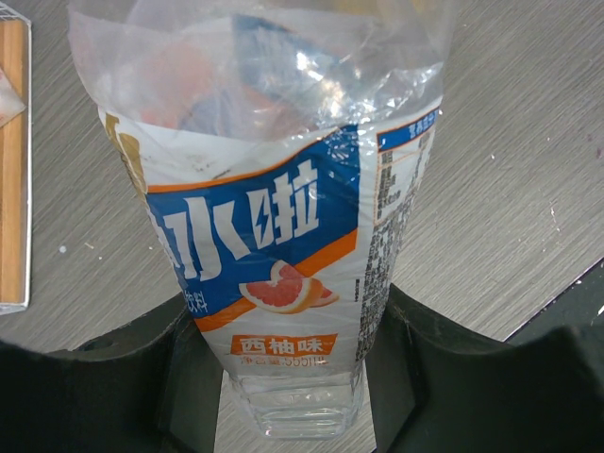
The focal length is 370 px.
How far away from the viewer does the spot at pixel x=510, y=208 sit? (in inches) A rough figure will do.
approximately 13 inches
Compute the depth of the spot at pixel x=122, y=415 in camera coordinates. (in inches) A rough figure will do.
approximately 2 inches
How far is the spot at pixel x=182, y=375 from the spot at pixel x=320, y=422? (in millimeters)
approximately 63 millimeters
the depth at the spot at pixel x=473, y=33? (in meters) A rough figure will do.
approximately 0.33 meters
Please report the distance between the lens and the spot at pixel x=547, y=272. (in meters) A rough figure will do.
approximately 0.32 meters
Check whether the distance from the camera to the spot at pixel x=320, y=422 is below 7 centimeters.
nope
